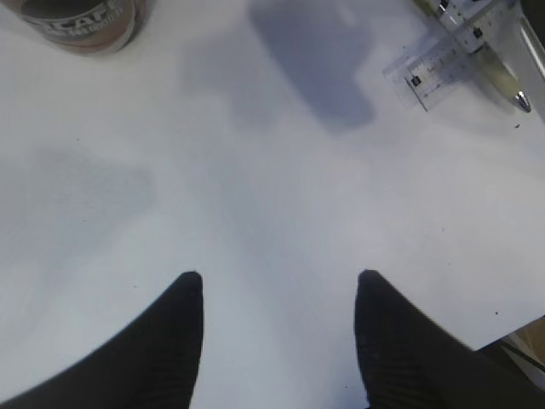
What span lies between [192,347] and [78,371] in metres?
0.036

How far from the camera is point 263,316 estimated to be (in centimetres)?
26.0

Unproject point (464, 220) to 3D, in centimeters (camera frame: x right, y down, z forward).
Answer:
(12.6, 1.9, 27.8)

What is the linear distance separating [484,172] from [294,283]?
0.474ft

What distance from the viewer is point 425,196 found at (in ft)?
0.892

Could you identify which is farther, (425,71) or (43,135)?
(425,71)

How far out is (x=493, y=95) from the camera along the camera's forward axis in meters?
0.274

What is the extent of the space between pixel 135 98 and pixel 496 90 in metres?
0.226

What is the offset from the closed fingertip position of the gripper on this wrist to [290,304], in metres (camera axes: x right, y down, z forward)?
(0.009, 0.039, 0.142)

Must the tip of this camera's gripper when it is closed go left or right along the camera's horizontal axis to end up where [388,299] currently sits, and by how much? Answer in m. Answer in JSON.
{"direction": "right", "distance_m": 0.025}

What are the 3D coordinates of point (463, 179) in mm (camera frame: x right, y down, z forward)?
(125, -7, 275)

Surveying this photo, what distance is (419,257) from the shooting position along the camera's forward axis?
0.274 metres

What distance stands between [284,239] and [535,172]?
17.6cm

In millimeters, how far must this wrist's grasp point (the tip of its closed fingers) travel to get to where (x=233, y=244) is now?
136

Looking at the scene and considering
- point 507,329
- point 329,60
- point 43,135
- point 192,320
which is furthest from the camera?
point 507,329

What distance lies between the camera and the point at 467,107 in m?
0.272

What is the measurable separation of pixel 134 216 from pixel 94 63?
3.48 inches

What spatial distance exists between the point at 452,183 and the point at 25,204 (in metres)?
0.258

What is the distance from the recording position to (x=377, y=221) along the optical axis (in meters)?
0.268

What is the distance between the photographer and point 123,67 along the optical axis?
238mm

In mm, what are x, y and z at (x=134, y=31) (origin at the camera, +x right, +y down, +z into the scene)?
(-77, -89, 237)

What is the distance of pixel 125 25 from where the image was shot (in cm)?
21.1

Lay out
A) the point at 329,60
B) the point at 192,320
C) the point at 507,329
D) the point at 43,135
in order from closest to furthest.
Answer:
1. the point at 192,320
2. the point at 43,135
3. the point at 329,60
4. the point at 507,329

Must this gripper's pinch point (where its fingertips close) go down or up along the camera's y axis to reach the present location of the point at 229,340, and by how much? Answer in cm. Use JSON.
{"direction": "down", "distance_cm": 6.0}

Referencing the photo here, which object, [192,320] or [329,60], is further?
[329,60]

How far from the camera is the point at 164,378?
0.275ft

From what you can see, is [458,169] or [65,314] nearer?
[65,314]
